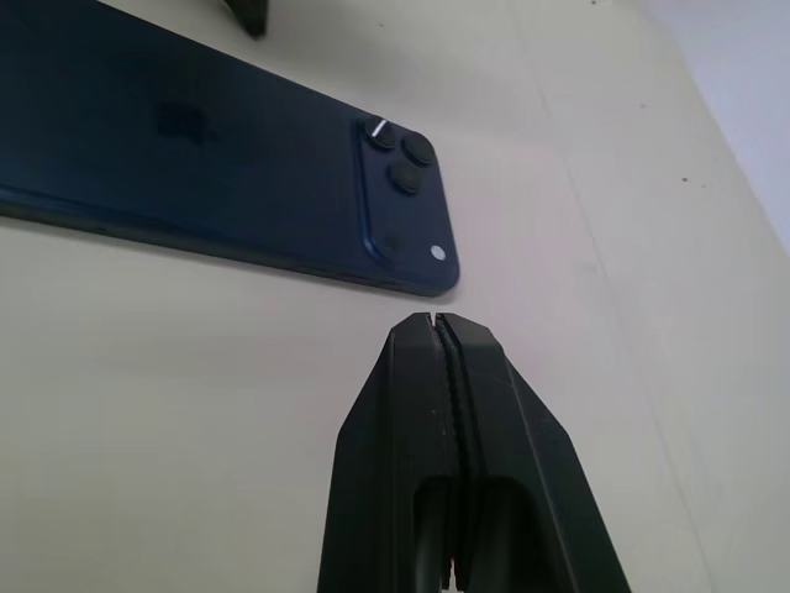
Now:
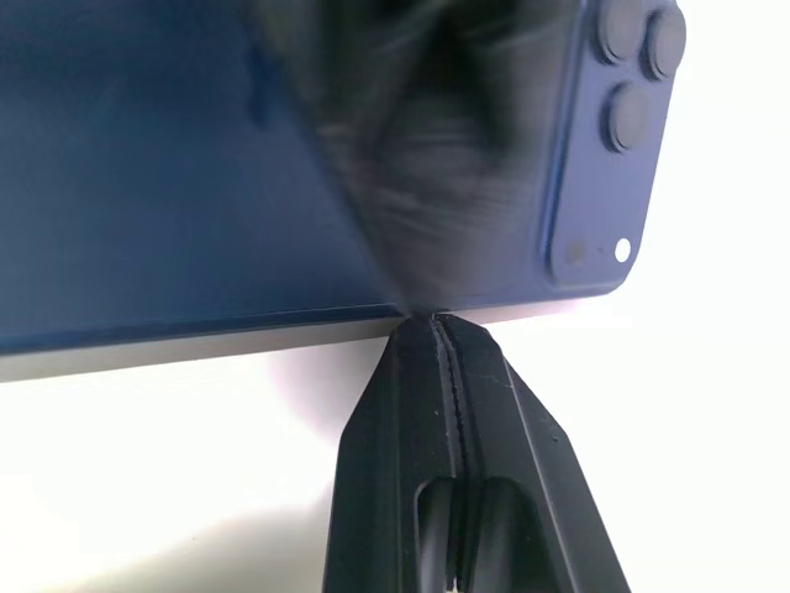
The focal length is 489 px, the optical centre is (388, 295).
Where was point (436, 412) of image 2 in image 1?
on the gripper
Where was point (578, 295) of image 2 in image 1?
hidden
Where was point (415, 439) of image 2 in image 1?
on the gripper
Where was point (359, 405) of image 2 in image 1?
on the gripper
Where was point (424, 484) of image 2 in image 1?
on the gripper
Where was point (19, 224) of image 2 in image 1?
out of view
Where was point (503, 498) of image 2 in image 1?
on the gripper
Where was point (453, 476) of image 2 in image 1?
on the gripper
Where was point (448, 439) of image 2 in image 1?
on the gripper
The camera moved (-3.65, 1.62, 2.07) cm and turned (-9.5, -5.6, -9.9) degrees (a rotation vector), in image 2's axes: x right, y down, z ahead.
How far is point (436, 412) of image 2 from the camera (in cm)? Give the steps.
In image 1: it moves with the camera, so can't triangulate
Depth ≈ 6.5 cm
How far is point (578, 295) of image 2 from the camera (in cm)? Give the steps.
In image 1: hidden, so can't triangulate
Depth ≈ 12.6 cm
